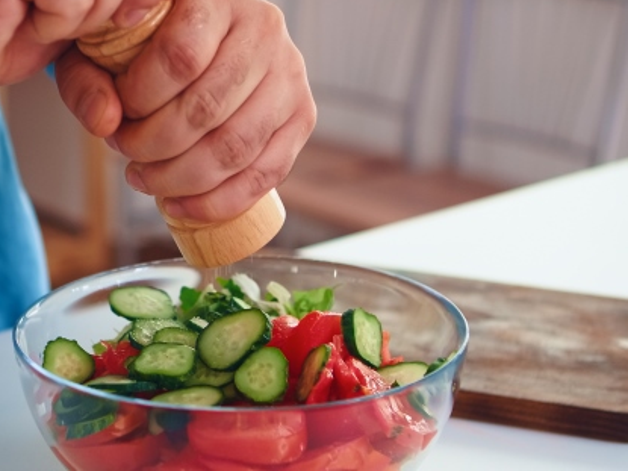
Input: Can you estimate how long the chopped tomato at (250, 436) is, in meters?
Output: 0.055 m
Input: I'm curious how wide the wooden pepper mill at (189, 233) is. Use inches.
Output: 2.5 in
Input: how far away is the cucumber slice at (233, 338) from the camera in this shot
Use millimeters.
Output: 948 mm
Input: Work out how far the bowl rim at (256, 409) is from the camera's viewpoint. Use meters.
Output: 0.873 m
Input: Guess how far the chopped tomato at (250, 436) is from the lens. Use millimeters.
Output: 873 mm
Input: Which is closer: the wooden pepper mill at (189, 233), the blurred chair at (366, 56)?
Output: the wooden pepper mill
